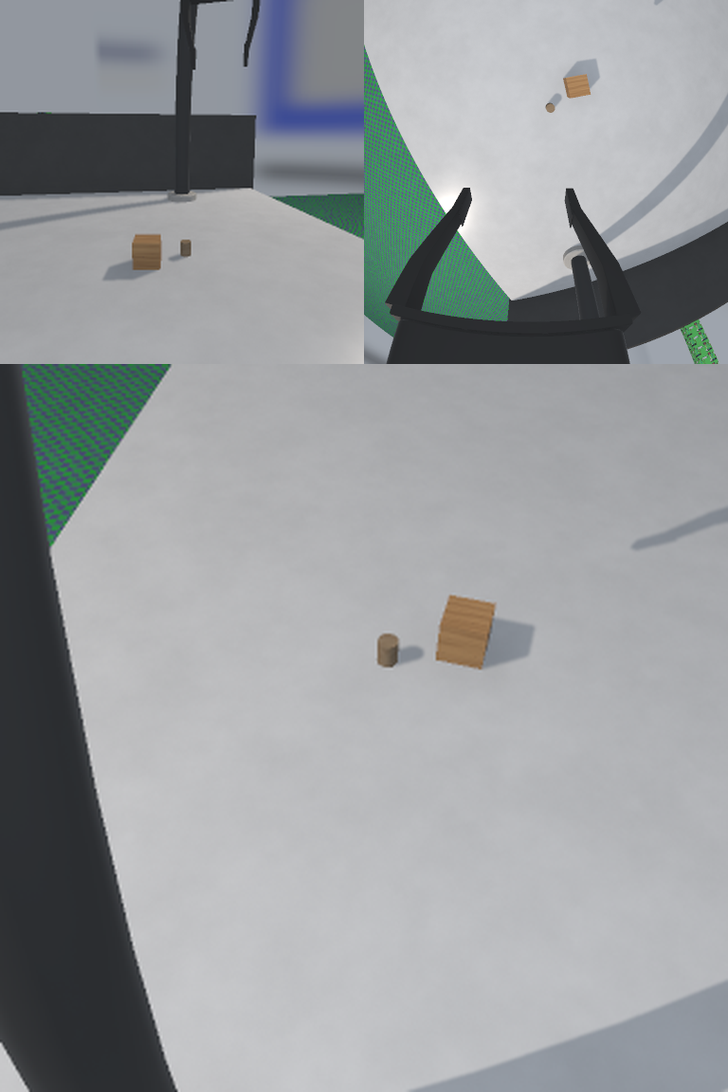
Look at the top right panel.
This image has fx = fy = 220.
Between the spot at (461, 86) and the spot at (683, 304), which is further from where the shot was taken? Of the spot at (683, 304) and the spot at (461, 86), the one farther from the camera is the spot at (683, 304).
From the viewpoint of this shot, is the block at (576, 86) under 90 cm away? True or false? True
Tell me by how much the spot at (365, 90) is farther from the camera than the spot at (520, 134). In this image, the spot at (365, 90) is behind the spot at (520, 134) by roughly 67.0 cm.
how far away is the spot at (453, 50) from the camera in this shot From the viewpoint of this photo, the spot at (453, 50) is 37.3 cm away.
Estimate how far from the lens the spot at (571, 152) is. The estimated depth of the spot at (571, 152) from the camera is 48.9 cm.
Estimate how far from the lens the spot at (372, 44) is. The depth of the spot at (372, 44) is 33.1 cm.
